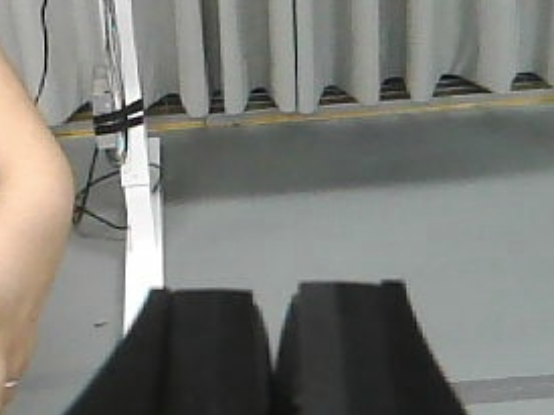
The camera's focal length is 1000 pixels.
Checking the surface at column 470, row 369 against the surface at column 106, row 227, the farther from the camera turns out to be the surface at column 106, row 227.
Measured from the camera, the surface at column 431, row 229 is 1.67 m away.
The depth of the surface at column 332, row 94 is 2.02 m.
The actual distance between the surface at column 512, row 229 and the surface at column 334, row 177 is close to 0.34 m.
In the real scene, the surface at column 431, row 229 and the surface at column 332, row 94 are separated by 0.46 m, point to point.
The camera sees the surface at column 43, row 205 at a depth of 0.65 m.
